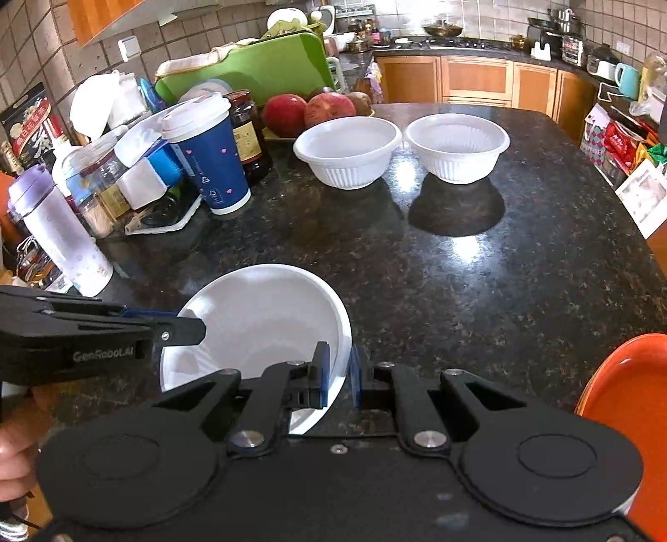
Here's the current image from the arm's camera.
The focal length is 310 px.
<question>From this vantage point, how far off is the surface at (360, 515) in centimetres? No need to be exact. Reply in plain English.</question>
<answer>Around 4 centimetres.</answer>
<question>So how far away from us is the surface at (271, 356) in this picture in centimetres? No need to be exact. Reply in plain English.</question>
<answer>Somewhere near 20 centimetres.</answer>
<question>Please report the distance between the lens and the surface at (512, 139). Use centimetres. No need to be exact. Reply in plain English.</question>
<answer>Close to 42 centimetres.</answer>
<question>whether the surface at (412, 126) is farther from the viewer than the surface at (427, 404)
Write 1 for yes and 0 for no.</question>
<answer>1</answer>
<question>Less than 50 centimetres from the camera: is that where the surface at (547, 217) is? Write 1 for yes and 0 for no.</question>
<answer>1</answer>
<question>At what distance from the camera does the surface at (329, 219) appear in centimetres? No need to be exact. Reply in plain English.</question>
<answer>Estimated at 34 centimetres.</answer>
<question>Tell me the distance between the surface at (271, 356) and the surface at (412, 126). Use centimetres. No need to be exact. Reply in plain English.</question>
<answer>Straight line: 32 centimetres.</answer>
